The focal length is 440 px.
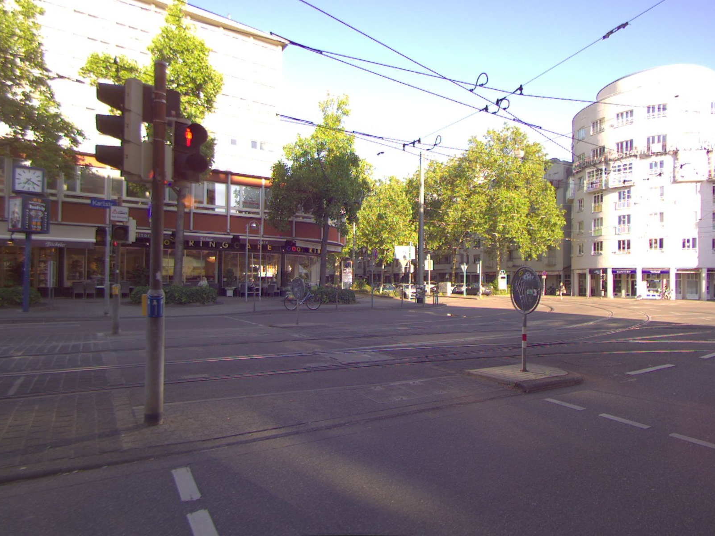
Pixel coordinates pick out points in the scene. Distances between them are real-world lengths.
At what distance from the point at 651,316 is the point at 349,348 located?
1492 cm

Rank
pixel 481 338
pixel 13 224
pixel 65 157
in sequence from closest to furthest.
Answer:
pixel 481 338
pixel 13 224
pixel 65 157

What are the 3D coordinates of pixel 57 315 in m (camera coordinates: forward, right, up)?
(16.21, -11.10, -1.68)

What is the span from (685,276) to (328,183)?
46554mm

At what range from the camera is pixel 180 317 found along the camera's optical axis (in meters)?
17.2

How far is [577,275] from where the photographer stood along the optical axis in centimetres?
6308

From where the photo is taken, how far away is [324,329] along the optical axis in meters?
12.0

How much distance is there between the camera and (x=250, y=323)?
14511 mm

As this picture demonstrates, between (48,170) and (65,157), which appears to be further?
(65,157)

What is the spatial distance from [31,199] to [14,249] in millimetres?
10496

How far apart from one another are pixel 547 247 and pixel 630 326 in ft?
171

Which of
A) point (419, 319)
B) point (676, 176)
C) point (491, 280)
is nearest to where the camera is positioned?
point (419, 319)

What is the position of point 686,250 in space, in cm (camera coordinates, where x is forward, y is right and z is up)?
(4790, 3574, 184)

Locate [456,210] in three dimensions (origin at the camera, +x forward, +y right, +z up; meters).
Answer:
(57.31, 12.83, 7.25)

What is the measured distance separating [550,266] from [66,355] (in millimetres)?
68339

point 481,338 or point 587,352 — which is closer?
point 587,352

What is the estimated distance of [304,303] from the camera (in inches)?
821

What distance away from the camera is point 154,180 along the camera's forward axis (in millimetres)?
4131

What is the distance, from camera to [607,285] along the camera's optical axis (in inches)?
2048

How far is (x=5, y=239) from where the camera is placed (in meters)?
20.9

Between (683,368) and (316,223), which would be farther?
(316,223)

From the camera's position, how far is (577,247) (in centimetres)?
5685

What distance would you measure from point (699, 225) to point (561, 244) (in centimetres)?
1886
